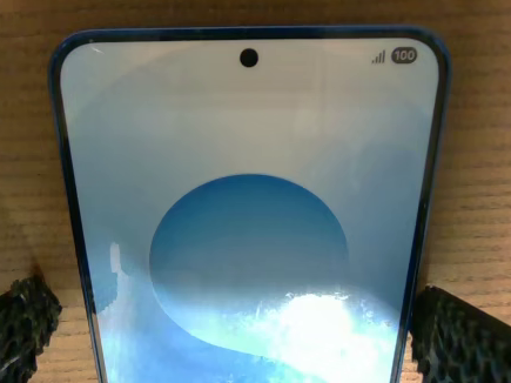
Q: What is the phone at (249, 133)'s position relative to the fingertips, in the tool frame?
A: 0.5 cm right; 4.6 cm up; 0.1 cm forward
